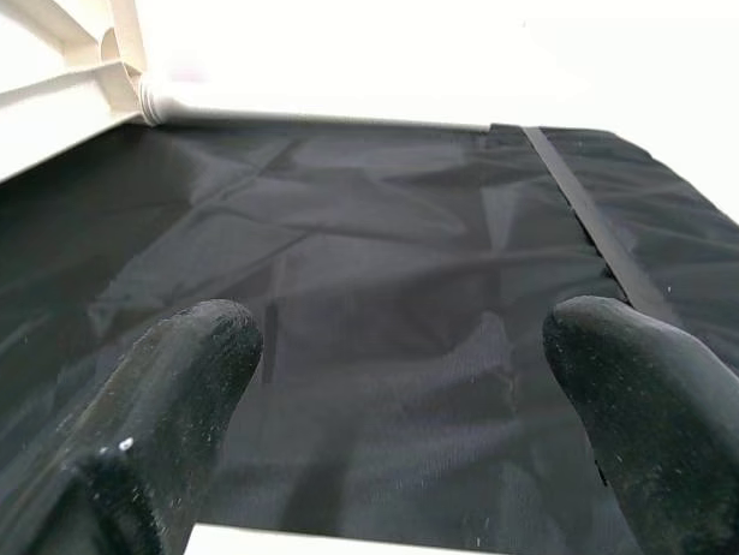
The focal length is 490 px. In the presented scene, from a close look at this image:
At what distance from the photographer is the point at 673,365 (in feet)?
0.222

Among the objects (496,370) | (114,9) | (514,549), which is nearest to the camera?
(514,549)

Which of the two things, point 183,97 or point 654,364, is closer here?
point 654,364

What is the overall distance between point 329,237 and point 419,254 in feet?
0.191

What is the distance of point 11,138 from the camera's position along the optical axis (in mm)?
323

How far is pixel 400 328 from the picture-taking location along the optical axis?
0.224m

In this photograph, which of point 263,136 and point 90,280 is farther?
point 263,136

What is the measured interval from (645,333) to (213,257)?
24.9 cm

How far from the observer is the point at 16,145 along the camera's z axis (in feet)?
1.071

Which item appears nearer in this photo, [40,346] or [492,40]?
[40,346]

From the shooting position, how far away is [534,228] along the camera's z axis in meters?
0.305

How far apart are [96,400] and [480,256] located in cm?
23.5

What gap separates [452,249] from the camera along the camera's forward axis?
284 millimetres

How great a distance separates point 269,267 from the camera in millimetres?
274

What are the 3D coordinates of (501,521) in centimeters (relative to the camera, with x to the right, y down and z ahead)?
(4.1, 7.5, 15.0)

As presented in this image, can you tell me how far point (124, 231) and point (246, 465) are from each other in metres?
0.196

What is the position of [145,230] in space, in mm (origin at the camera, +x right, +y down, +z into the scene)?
(-142, -30, 305)

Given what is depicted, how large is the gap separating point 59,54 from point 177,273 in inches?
9.87

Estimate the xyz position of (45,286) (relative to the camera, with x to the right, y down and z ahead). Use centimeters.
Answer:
(-16.9, 0.5, 24.9)

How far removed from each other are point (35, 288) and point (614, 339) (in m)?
0.271

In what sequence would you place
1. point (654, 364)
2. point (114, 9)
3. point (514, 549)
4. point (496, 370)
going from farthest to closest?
point (114, 9) → point (496, 370) → point (514, 549) → point (654, 364)

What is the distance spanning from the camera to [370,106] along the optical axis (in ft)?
1.719

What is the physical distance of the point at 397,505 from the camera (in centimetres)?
15.6
